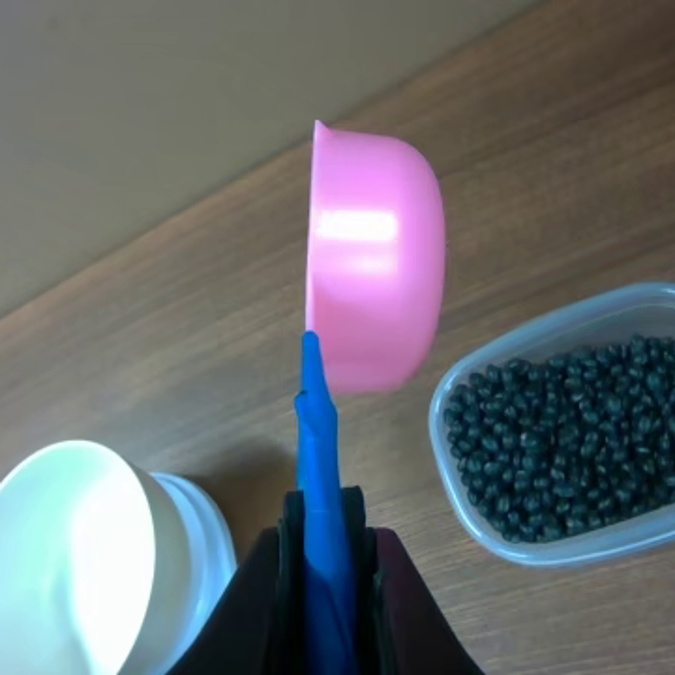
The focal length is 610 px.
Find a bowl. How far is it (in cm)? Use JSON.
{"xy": [660, 310], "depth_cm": 31.3}
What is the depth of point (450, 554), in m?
0.38
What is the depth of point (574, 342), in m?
0.34
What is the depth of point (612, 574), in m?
0.34
